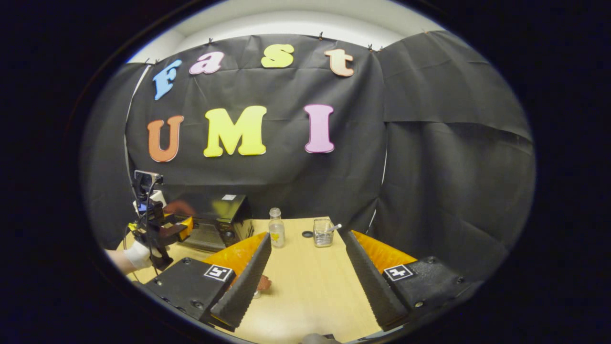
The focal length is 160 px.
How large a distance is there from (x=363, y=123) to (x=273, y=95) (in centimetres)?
53.8

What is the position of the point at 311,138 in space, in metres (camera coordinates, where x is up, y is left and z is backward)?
(0.226, -0.034, -0.783)

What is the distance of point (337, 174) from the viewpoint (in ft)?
2.833

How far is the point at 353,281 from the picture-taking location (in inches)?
14.22

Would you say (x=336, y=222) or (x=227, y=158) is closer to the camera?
(x=227, y=158)

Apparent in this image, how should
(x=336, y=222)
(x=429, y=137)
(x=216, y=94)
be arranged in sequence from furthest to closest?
1. (x=336, y=222)
2. (x=216, y=94)
3. (x=429, y=137)

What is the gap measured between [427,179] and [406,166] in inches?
6.28

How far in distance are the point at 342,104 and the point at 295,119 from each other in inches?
10.96

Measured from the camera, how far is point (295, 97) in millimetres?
725

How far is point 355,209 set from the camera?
36.94 inches

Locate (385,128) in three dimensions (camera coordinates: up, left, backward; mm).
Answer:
(340, -503, -819)

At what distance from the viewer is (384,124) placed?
813 millimetres

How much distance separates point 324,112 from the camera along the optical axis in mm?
754

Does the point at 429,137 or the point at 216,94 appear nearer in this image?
the point at 429,137

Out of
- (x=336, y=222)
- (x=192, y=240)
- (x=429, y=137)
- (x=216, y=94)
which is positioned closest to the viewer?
(x=192, y=240)

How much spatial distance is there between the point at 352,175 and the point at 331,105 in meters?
0.471

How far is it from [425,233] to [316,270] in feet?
1.872

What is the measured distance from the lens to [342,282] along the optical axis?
1.194 feet

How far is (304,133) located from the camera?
775mm

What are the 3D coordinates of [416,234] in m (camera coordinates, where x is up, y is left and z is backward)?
(-0.348, -0.581, -0.587)

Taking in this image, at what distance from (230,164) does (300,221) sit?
1.654 ft

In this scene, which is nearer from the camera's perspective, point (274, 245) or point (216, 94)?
point (274, 245)

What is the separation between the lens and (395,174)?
0.778 meters
